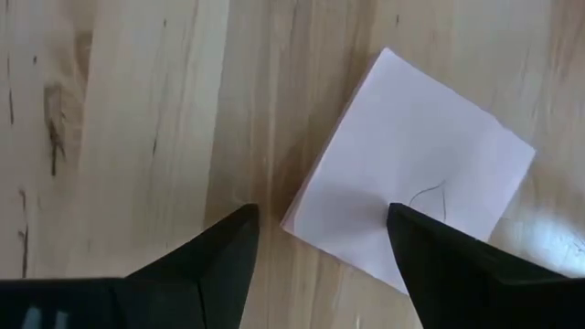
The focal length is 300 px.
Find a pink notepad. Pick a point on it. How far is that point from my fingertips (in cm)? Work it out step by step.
Where the fingertips would meet: at (327, 214), depth ≈ 10.9 cm
Pink notepad: at (421, 152), depth ≈ 12.0 cm
Forward = object depth − fingertip depth = 12.0 − 10.9 = 1.1 cm
Right of the fingertips ≈ 3.9 cm
Down from the fingertips ≈ -2.3 cm
Straight-line distance = √(forward² + right² + down²) = √(1.1² + 3.9² + (-2.3)²) = 4.7 cm
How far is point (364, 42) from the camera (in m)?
0.116
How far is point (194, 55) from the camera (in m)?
0.107
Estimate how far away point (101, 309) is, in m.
0.036
